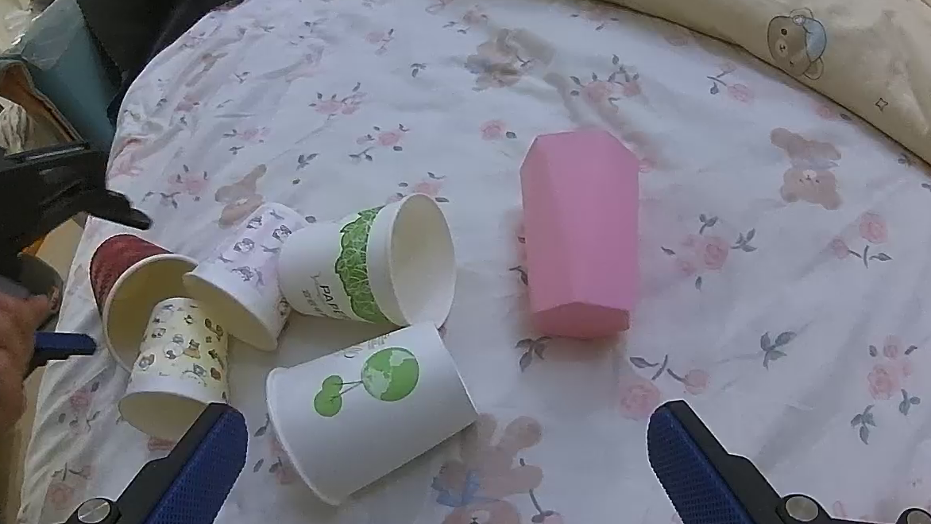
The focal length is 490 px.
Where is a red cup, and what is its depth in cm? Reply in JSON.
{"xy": [129, 272], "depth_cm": 24.6}
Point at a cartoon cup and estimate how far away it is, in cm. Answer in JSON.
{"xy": [177, 375], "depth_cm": 22.2}
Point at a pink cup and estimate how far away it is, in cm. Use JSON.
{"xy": [578, 248], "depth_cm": 21.5}
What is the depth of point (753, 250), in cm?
22.6
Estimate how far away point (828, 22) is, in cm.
22.8
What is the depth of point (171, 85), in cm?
53.0
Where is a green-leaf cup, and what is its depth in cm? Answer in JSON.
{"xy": [372, 260], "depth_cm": 22.3}
